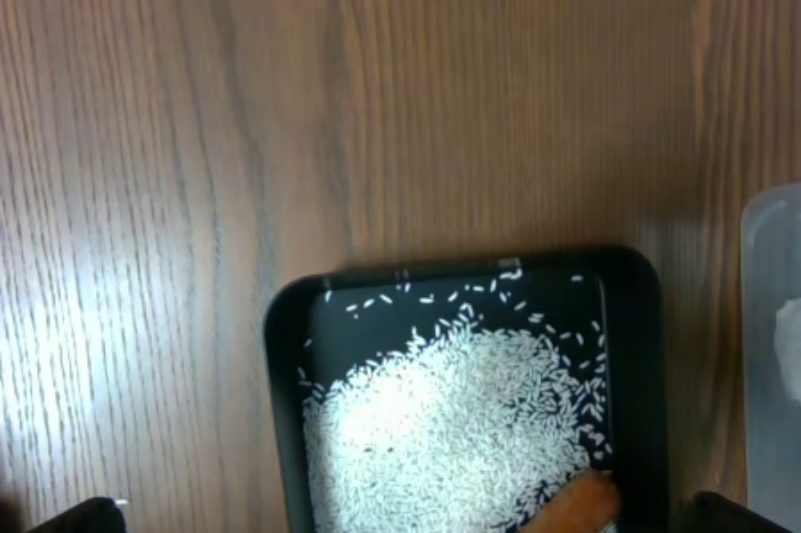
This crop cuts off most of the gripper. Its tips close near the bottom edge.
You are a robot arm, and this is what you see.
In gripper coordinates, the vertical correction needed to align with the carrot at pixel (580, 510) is 6in down.
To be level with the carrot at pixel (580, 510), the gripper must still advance 6in.
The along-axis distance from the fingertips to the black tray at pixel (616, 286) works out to 8in.
